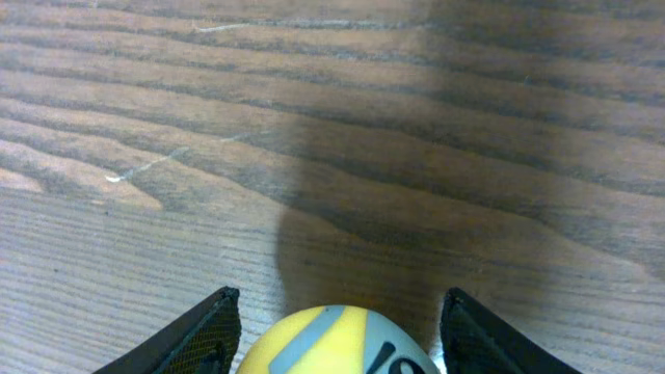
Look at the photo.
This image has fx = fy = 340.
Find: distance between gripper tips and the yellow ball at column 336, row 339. 1.9 centimeters
